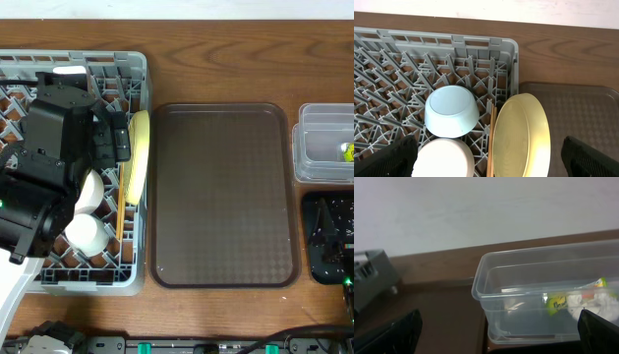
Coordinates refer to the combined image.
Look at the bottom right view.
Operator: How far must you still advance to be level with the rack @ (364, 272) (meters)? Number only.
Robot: 0.271
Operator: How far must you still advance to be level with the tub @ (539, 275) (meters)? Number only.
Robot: 0.228
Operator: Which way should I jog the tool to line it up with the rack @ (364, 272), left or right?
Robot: left
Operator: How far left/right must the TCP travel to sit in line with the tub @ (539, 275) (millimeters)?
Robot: right by 87
